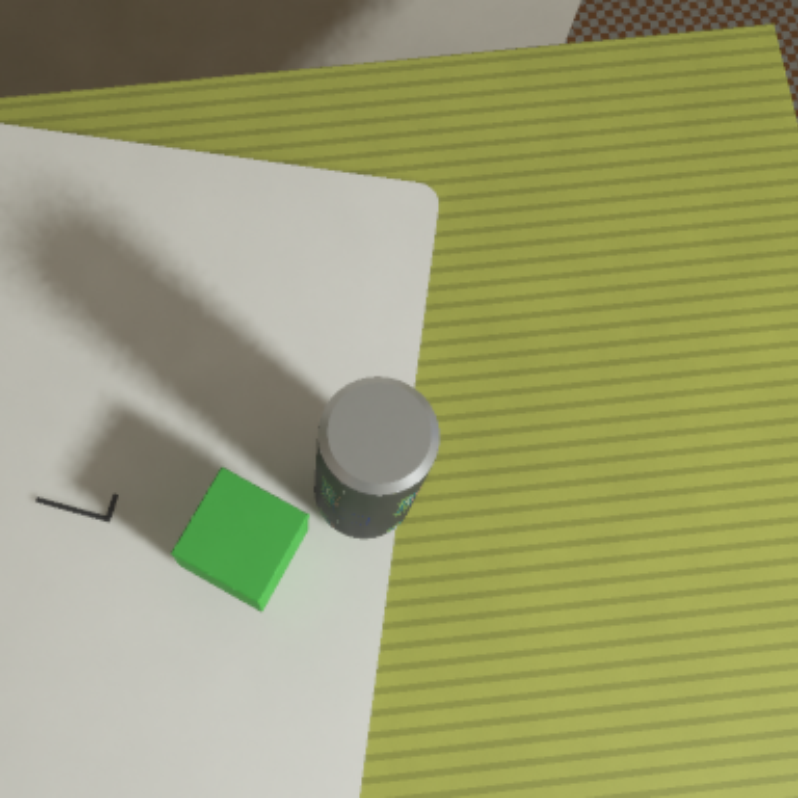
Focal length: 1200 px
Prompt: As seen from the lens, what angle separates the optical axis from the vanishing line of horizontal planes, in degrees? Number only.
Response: 74

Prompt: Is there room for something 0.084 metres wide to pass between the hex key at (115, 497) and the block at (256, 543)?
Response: No.

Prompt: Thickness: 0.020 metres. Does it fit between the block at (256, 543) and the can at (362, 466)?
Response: No.

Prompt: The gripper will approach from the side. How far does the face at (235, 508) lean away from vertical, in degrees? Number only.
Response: 90

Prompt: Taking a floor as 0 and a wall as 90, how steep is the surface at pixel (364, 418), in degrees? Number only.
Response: 0

